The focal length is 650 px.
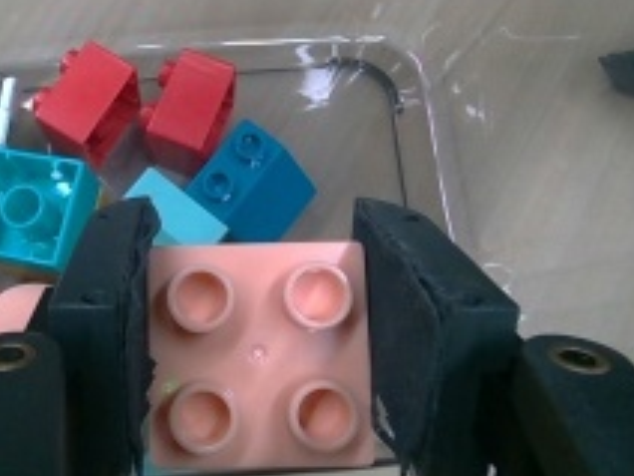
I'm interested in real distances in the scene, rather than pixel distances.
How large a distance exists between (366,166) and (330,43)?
0.166 ft

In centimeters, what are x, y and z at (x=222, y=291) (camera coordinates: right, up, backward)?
(-1.4, -0.8, -9.7)

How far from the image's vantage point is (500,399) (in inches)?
3.24

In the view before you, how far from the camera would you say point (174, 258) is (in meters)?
0.099

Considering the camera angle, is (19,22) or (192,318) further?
(19,22)

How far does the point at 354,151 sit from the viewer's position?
0.246 metres

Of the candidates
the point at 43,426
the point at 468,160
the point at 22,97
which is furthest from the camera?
the point at 468,160

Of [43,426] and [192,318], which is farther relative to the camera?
[192,318]

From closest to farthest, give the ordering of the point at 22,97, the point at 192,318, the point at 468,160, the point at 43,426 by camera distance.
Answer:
1. the point at 43,426
2. the point at 192,318
3. the point at 22,97
4. the point at 468,160

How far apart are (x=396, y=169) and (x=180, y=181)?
3.14 inches

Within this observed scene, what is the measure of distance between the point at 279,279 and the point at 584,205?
0.187 m

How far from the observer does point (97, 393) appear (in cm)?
7.6

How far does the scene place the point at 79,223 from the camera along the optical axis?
18.5 cm

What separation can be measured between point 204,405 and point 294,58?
0.180 metres

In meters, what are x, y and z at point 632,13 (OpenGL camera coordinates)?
(0.121, 0.088, -0.277)

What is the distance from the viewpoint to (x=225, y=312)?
9.4cm

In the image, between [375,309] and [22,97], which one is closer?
[375,309]

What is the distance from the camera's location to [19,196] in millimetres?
177

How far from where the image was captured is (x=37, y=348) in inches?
2.75

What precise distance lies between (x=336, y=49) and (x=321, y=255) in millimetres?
167

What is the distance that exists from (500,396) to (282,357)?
1.24 inches

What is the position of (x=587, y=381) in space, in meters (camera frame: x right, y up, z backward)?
(0.027, -0.015, -0.073)

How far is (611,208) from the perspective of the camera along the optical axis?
0.258m
